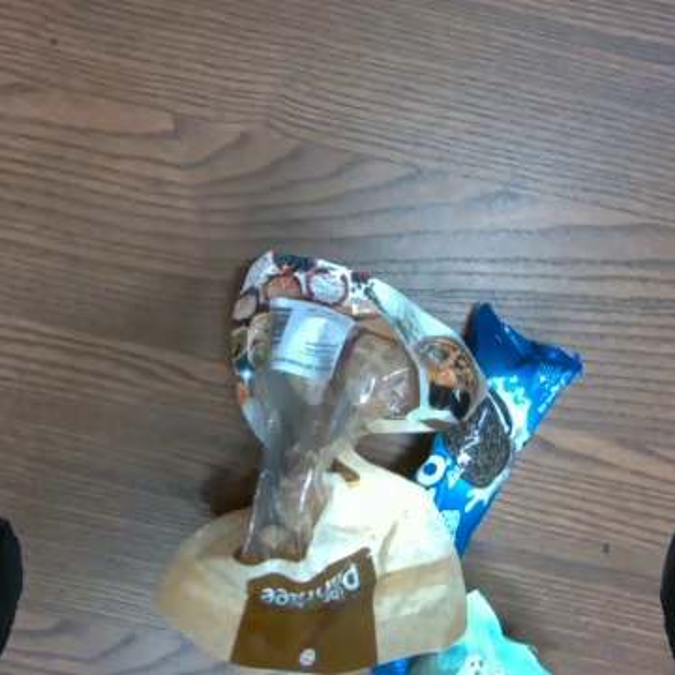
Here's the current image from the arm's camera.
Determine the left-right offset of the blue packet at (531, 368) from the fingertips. Approximately 9.8 cm to the right.
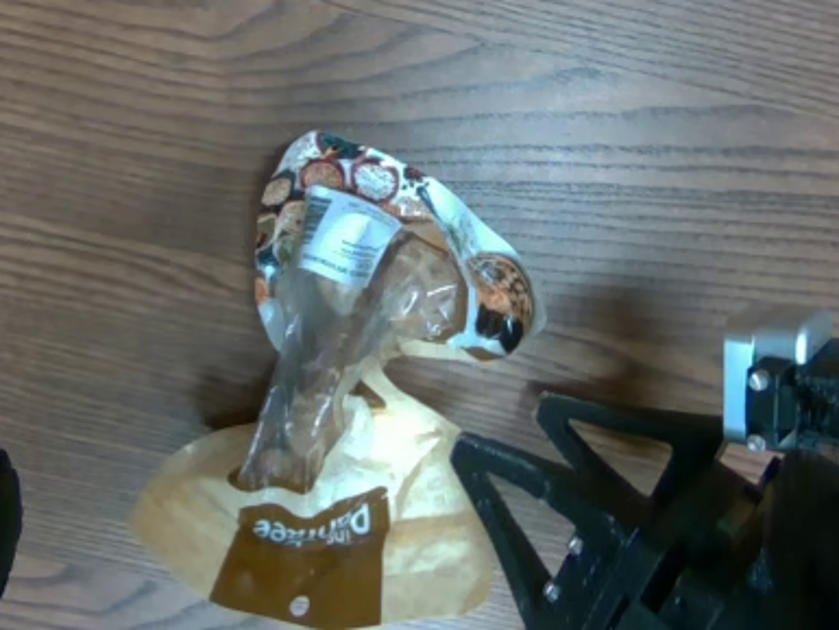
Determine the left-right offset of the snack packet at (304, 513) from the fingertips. Approximately 3.2 cm to the left.
